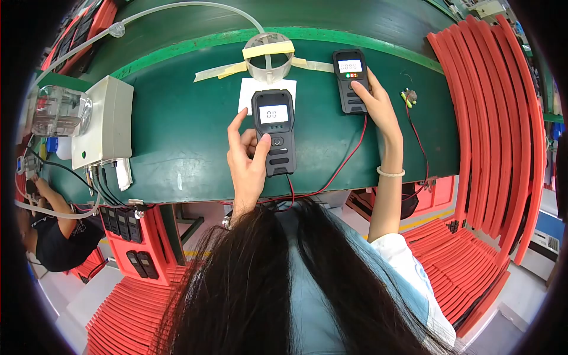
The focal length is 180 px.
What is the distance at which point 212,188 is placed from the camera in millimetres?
307

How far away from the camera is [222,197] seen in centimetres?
30.9

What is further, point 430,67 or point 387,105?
point 430,67

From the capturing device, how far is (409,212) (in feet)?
2.005

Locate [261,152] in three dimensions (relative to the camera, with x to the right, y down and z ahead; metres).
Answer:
(-0.044, -0.033, 0.252)

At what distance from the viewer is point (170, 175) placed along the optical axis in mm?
296

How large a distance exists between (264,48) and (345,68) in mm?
151

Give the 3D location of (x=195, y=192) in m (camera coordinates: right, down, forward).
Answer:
(-0.180, 0.030, 0.303)

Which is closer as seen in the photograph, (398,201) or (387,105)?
(387,105)

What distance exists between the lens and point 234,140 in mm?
253

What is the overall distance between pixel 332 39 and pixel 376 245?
0.425m

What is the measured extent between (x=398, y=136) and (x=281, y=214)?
322mm

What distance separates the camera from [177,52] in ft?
0.838

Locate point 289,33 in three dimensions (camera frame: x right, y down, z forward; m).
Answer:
(-0.006, -0.287, 0.283)

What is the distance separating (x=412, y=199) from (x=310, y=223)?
1.538 feet

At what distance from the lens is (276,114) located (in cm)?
26.4

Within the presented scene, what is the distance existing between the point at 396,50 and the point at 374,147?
0.264 m

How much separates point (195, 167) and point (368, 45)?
17.44 inches

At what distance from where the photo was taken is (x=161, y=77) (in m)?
0.265

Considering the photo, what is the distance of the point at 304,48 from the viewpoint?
293 mm

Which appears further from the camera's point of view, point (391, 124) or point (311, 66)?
point (311, 66)
